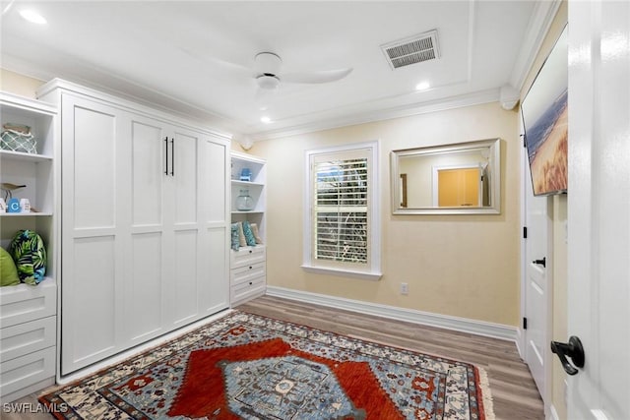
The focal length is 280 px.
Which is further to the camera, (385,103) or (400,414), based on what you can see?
(385,103)

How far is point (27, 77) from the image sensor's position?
90.5 inches

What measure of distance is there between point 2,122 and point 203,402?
2.60 m

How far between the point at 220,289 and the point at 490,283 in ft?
10.1

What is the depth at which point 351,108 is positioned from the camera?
3.41 meters

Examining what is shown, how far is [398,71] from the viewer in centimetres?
253

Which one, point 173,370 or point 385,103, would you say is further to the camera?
point 385,103

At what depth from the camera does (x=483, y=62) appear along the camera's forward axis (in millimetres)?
2359

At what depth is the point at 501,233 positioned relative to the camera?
2.84 m

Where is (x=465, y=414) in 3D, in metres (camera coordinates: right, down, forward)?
(0.95, 1.30, 1.75)

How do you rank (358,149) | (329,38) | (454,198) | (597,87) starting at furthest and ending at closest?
(358,149), (454,198), (329,38), (597,87)

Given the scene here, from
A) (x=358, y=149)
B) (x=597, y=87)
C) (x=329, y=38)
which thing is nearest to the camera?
(x=597, y=87)

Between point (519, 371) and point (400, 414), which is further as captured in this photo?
point (519, 371)

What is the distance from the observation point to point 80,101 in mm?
2219

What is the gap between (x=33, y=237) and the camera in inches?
82.0

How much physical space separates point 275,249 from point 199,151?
1.82 m

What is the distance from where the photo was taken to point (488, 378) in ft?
7.03

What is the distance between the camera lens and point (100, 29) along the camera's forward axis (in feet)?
6.40

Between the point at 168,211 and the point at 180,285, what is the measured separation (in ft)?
2.65

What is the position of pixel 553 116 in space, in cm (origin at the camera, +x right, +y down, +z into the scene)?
(118, -46, 136)

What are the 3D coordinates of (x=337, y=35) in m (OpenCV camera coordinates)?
(0.16, -1.29, 2.04)

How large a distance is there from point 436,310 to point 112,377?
10.2ft

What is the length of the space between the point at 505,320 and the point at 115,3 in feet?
13.7
